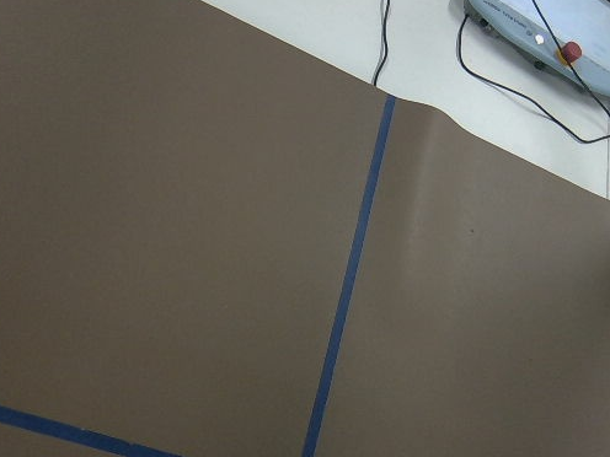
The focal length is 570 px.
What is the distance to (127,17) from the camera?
20.54 inches

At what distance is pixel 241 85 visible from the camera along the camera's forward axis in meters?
0.541

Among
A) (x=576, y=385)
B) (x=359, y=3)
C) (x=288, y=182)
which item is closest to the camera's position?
(x=288, y=182)

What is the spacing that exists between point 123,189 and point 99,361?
138 millimetres

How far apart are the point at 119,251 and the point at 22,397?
0.123m

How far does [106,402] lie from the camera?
1.337 ft

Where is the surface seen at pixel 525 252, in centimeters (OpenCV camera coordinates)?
(23.3, 2.5, 59.9)

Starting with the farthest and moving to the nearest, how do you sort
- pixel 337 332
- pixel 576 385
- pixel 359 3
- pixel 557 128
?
pixel 557 128
pixel 359 3
pixel 576 385
pixel 337 332

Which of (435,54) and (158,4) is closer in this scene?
(158,4)

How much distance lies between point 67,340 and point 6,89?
208 mm

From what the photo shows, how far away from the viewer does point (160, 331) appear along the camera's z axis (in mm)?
438

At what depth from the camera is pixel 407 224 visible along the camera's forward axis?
55.6 cm

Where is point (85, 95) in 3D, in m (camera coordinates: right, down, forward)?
(-0.182, -0.111, 0.482)

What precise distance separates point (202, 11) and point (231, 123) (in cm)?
12.0

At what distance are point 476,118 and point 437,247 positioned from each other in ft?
1.016

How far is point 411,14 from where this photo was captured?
2.673 feet

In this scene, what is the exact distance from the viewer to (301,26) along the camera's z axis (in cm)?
73.2

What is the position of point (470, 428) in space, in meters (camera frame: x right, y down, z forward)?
(0.148, 0.179, 0.504)

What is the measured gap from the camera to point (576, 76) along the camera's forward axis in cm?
85.4

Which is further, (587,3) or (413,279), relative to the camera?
(587,3)

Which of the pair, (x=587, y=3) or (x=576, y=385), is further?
(x=587, y=3)

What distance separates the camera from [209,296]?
461mm

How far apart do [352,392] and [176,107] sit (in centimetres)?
29.0
